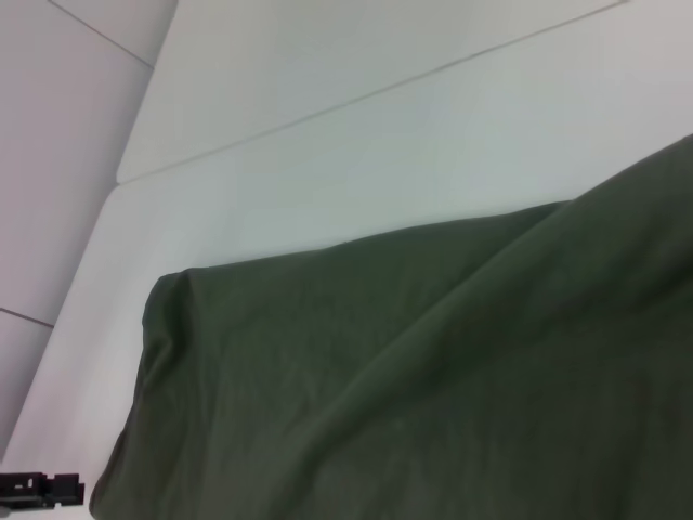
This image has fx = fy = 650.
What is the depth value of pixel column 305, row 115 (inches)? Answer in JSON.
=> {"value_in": 23.1}
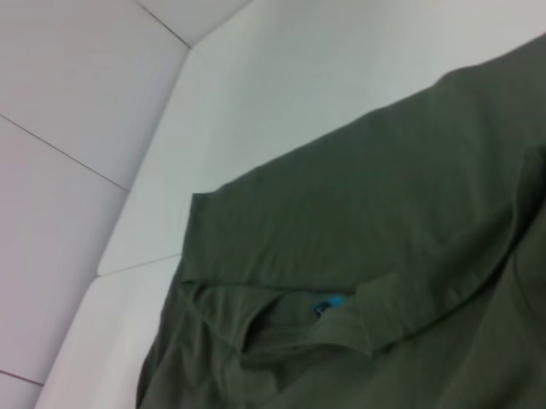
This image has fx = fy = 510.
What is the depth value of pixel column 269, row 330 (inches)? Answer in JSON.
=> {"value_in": 19.7}
